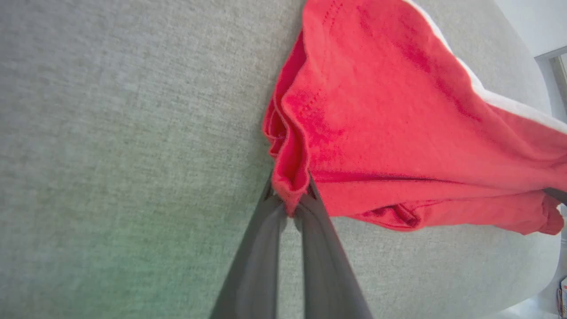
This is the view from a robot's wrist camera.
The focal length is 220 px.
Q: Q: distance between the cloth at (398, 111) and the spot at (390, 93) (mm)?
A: ~13 mm
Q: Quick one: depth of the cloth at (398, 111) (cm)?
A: ~14.0 cm
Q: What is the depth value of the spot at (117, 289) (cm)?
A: ~8.4 cm
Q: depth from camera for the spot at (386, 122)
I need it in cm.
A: ~13.5 cm
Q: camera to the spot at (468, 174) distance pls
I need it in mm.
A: ~159 mm
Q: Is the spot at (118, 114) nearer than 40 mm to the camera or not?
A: nope
